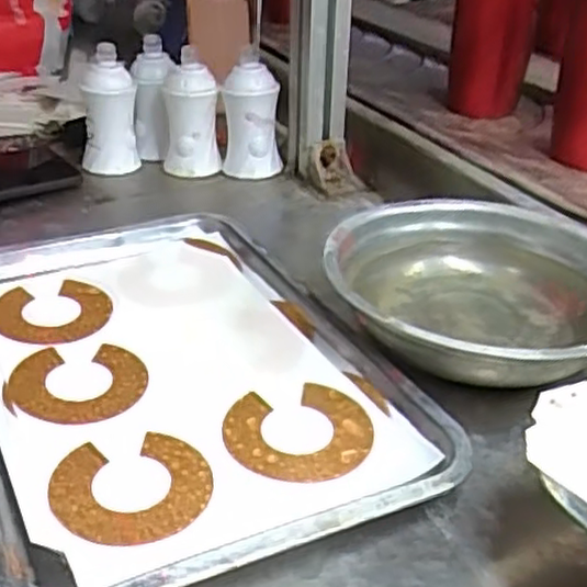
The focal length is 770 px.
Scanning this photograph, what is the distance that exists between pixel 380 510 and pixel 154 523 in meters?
0.110

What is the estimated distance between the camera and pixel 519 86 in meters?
0.882

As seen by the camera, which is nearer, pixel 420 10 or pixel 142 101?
pixel 142 101

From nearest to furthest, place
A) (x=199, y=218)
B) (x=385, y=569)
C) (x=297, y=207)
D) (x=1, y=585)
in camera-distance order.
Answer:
(x=1, y=585) < (x=385, y=569) < (x=199, y=218) < (x=297, y=207)

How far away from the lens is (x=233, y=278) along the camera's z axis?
0.583m

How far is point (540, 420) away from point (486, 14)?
0.584 meters

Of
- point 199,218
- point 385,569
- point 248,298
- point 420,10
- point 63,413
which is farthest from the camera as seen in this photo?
point 420,10

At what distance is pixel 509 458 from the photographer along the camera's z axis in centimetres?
44.1

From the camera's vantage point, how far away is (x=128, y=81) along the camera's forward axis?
29.61 inches

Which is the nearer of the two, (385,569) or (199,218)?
(385,569)

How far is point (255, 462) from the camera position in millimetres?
414

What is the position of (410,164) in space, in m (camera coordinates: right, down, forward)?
(0.116, -0.128, 0.787)

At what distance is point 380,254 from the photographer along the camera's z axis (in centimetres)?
58.8

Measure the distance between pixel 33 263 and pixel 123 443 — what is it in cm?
21.1

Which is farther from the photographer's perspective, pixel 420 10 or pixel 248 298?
pixel 420 10

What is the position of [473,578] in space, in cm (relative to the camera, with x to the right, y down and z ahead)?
(8.4, 13.4, 36.5)

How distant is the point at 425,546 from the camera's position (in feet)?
1.248

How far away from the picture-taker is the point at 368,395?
0.473 metres

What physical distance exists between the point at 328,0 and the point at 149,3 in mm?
667

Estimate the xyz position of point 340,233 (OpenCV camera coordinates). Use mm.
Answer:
(33, -43, 555)

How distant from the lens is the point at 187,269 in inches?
23.41

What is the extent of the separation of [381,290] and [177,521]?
262 mm

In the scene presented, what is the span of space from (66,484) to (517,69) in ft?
2.239
